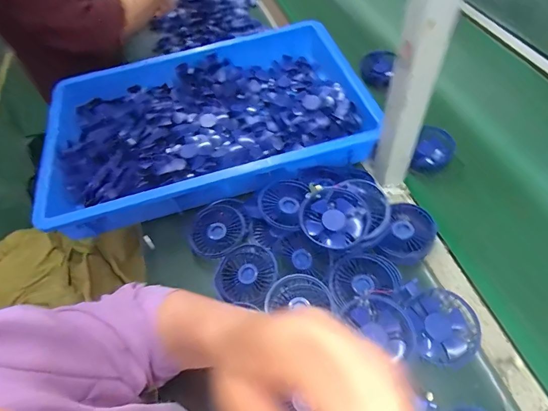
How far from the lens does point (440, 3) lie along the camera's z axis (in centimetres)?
34.4

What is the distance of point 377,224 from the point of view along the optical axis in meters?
0.471

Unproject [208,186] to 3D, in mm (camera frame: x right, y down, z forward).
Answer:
(-101, -29, 542)

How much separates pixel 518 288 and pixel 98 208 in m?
0.715

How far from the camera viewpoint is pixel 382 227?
0.473 meters

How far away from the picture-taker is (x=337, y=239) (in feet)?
1.493

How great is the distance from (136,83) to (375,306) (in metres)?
0.629

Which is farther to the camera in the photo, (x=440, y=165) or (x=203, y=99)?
(x=203, y=99)

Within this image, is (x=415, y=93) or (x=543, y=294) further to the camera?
(x=543, y=294)

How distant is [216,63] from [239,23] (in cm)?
19.5

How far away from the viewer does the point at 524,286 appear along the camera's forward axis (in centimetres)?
62.0

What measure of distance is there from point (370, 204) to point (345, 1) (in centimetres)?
127.7

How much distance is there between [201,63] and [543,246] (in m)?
0.721

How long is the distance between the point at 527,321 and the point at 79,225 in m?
0.757

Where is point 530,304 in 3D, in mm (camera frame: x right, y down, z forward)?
(446, 173, 612)

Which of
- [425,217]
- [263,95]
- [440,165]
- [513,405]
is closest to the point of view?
[513,405]

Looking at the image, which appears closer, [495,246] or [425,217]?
[425,217]

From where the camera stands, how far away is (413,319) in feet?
1.416

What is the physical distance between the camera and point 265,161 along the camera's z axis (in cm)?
54.3

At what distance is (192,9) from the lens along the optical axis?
864 mm

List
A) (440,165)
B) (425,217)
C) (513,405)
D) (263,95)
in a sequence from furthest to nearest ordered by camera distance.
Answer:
1. (263,95)
2. (440,165)
3. (425,217)
4. (513,405)

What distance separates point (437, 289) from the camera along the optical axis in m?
0.455

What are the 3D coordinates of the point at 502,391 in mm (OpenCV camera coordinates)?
(257, 208, 395)
